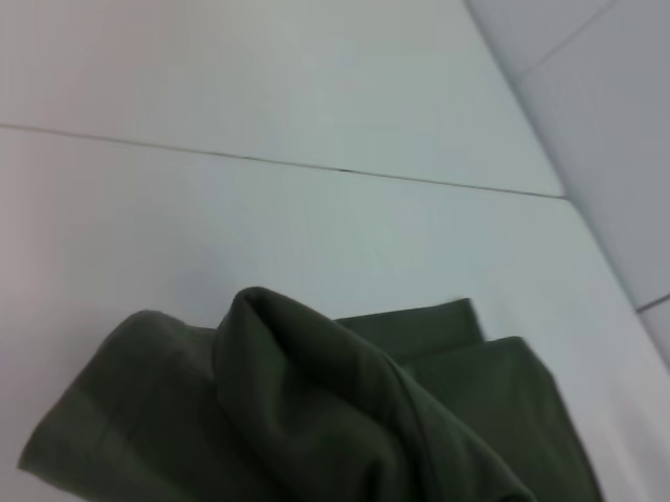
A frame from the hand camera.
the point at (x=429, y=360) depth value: 50.6 cm
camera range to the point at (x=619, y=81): 85.9 cm
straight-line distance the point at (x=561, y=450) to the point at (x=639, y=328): 33.9 cm
